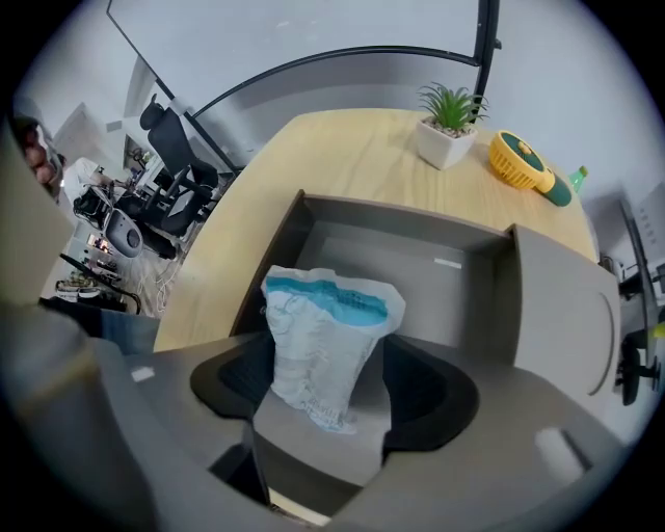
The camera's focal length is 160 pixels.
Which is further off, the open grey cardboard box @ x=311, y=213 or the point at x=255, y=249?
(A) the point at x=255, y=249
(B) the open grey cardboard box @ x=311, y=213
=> (A)
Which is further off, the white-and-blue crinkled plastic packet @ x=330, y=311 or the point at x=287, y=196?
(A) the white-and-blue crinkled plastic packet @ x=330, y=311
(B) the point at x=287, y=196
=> (B)
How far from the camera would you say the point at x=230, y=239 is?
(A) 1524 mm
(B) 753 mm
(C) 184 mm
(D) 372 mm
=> (C)
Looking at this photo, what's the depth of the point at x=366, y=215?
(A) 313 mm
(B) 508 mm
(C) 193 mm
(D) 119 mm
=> (D)
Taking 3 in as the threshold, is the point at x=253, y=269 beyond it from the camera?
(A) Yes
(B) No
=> (A)
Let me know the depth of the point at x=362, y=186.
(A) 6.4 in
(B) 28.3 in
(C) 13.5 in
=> (A)
